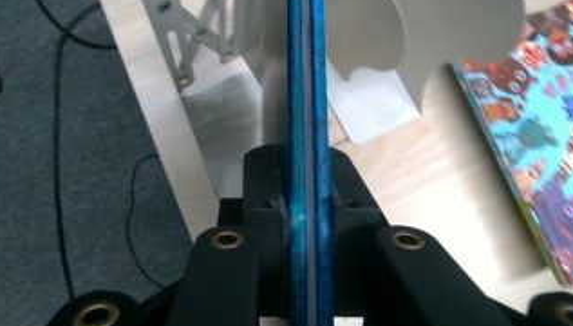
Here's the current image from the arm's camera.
The estimated depth of the book at column 306, row 69 from the camera is 8.5 centimetres.
The photo places the point at column 378, row 98 at a depth of 42.2 centimetres.
The estimated distance from the point at column 123, row 212 to the point at column 291, row 216 is 97.6 centimetres.
The Euclidean distance from the book at column 306, row 69 to the point at column 93, row 120 measures 104.3 centimetres.
Along the camera's viewing axis, the point at column 93, row 120 is 99.0 centimetres out.
Along the camera's viewing axis, the point at column 389, row 138 is 41.6 centimetres out.
